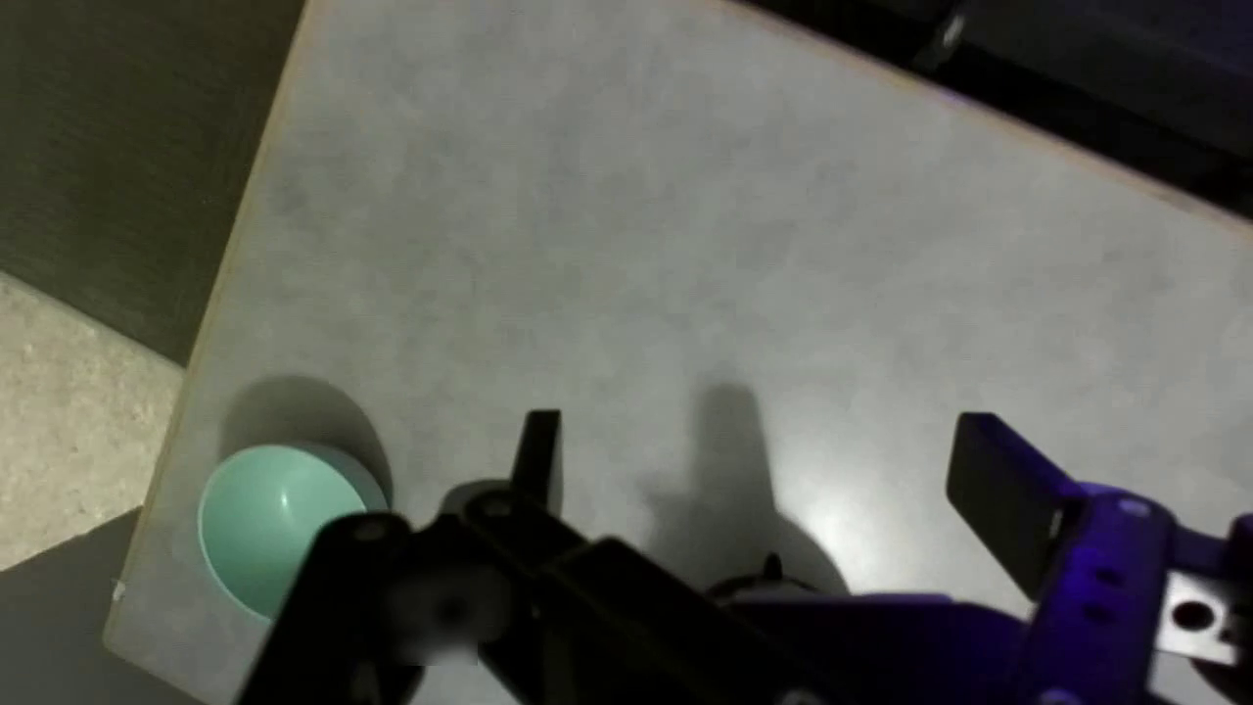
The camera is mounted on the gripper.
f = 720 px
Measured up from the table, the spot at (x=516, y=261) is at 0 cm.
